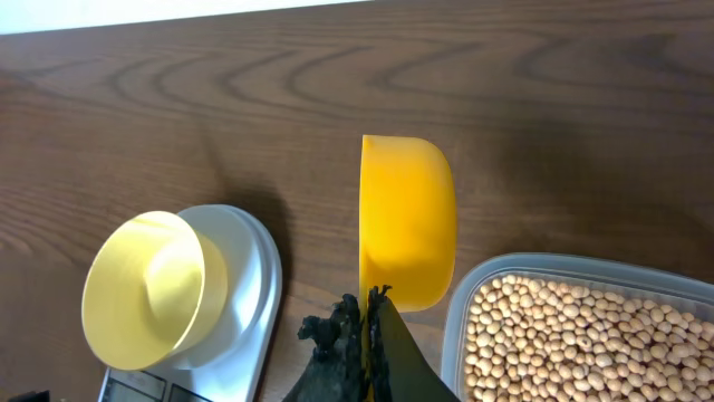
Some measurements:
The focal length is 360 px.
which is deeper the beans at (x=580, y=334) or point (x=219, y=83)
Answer:
point (x=219, y=83)
depth of point (x=482, y=97)
Answer:
32.9 cm
Check: point (x=40, y=269) nearer than 70 cm to camera? Write 1 for yes and 0 for no.
Answer:
1
Identify the one closer to the camera: point (x=613, y=220) or point (x=297, y=290).
Answer:
point (x=613, y=220)
